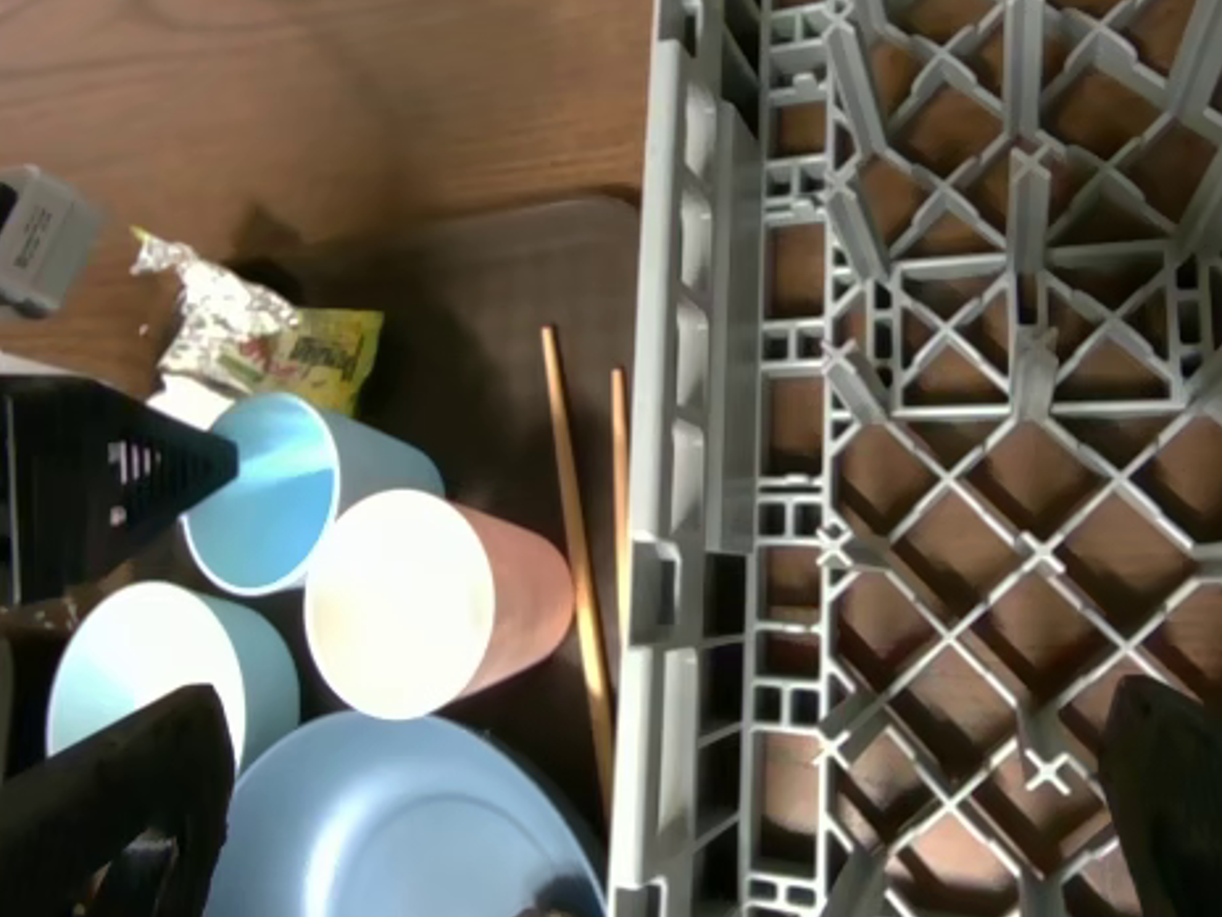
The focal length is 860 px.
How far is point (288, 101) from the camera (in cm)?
47.5
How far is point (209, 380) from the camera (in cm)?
42.5
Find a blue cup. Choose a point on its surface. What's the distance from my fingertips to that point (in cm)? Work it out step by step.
Where the fingertips would meet: pixel (666, 755), depth: about 9.5 cm
Blue cup: pixel (293, 441), depth: about 34.9 cm
Forward = object depth - fingertip depth = 34.9 - 9.5 = 25.4 cm
Right of the fingertips: about -15.3 cm
Down from the fingertips: about -3.5 cm
Total distance = sqrt(forward^2 + right^2 + down^2) = sqrt(25.4^2 + (-15.3)^2 + (-3.5)^2) = 29.9 cm
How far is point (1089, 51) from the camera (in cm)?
30.4
